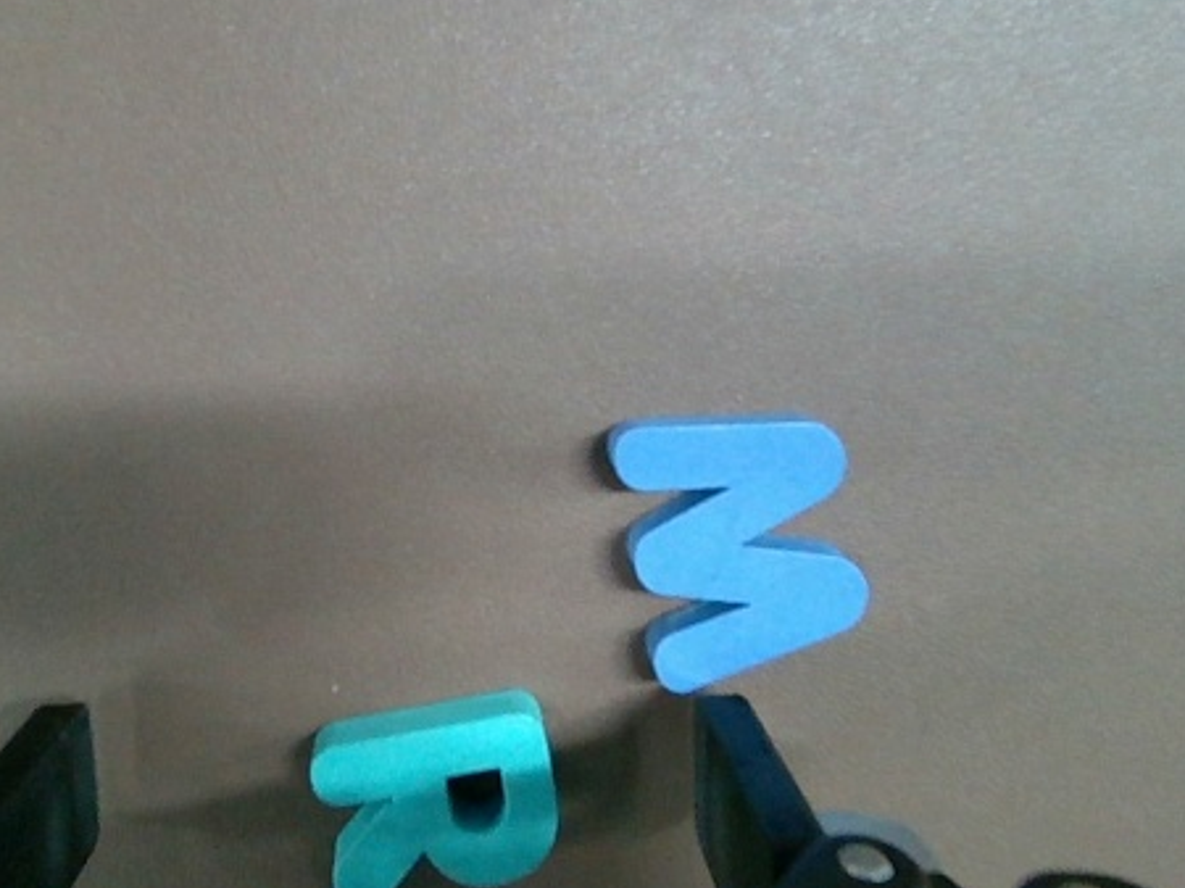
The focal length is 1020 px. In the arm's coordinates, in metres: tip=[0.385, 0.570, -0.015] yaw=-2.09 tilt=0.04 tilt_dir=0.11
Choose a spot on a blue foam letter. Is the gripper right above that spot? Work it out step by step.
Blue foam letter: at (420, 760)
Spot straight below the gripper: (396, 712)
Error right in the image ~ 0.005 m
Error up in the image ~ 0.002 m
Image right, in the arm's axes = (cos(yaw), sin(yaw)) = (cos(-2.09), sin(-2.09)) = (-0.496, -0.868)
Image up, in the arm's axes = (-sin(yaw), cos(yaw)) = (0.868, -0.496)
Move = error right * image right + error up * image up = 0.005 * (-0.496, -0.868) + 0.002 * (0.868, -0.496) = (-0.001, -0.005) m
Goal = tip + move = (0.385, 0.570) + (-0.001, -0.005) = (0.384, 0.565) m
Distance to move = sqrt((-0.001)**2 + (-0.005)**2) = 0.005 m
Lined up (within 0.02 m)? 0.005 < 0.02, so yes
